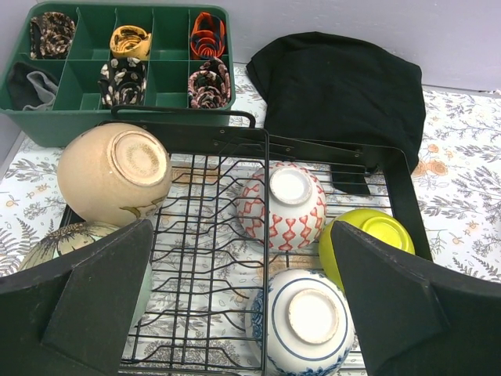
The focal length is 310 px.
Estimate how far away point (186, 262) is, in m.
0.377
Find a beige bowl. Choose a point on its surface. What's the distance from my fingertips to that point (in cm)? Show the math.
Where the fingertips would meet: pixel (241, 228), depth ≈ 14.9 cm
Beige bowl: pixel (113, 170), depth ≈ 28.1 cm
Ahead = object depth - fingertip depth = 28.1 - 14.9 = 13.2 cm
Right of the fingertips ≈ -11.8 cm
Down from the fingertips ≈ -3.7 cm
Total distance = sqrt(ahead^2 + right^2 + down^2) = sqrt(13.2^2 + (-11.8)^2 + (-3.7)^2) = 18.1 cm
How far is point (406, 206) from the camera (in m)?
0.387
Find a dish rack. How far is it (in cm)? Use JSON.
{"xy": [207, 264], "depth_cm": 38.0}
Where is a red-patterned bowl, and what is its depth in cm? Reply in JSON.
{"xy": [298, 204], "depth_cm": 34.5}
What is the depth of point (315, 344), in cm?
27.7
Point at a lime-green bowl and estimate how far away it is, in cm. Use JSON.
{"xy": [380, 225], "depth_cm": 33.3}
